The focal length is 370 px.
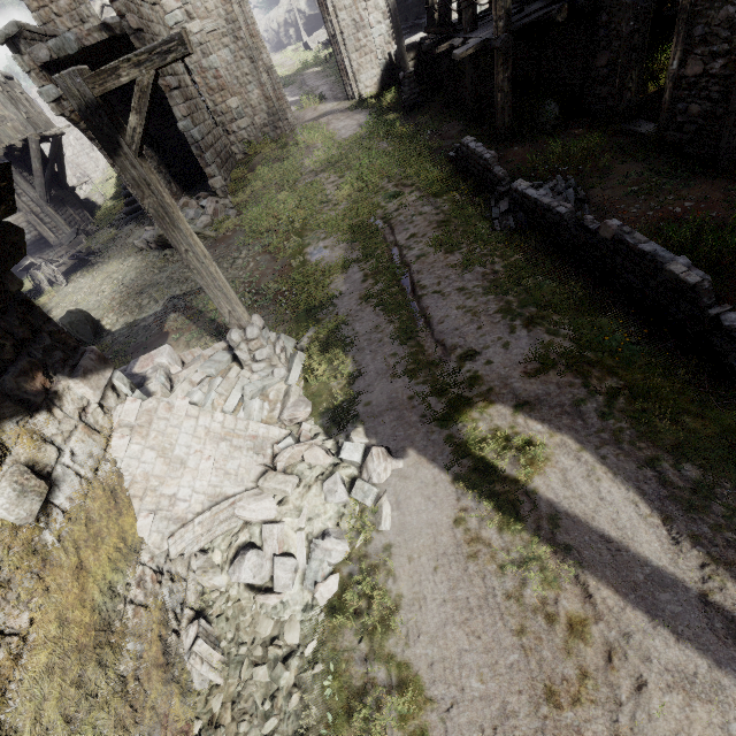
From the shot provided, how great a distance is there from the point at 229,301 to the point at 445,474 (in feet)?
13.7

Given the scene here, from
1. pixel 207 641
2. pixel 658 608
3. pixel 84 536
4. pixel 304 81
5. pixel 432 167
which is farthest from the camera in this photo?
pixel 304 81

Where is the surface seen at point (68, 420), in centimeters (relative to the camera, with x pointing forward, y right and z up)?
(389, -317, -55)

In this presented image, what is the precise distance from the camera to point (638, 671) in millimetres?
2949

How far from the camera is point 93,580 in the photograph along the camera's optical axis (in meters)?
3.42

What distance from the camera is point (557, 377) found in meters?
4.91

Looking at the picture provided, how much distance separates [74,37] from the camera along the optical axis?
11781 mm

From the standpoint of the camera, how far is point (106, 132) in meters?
4.35

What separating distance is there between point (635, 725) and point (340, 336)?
5908 mm

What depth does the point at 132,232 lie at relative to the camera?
1783 cm

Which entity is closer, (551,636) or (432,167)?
(551,636)

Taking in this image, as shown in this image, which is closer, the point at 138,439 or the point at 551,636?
the point at 551,636

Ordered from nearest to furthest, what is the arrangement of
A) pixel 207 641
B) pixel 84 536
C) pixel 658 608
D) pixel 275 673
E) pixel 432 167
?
pixel 658 608 < pixel 84 536 < pixel 275 673 < pixel 207 641 < pixel 432 167

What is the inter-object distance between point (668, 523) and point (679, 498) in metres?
0.29

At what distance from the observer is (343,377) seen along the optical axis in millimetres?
6078

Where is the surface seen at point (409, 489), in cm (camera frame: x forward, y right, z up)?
(454, 52, -150)

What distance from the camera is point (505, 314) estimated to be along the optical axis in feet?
19.7

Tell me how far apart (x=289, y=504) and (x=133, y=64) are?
17.4ft

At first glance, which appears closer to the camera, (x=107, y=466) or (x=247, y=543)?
(x=107, y=466)

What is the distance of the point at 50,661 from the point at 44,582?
574 millimetres

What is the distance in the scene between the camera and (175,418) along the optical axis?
4852 millimetres

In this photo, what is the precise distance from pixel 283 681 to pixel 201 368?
4.80m

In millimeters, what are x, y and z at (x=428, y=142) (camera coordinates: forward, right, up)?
(12086, 1983, 7422)
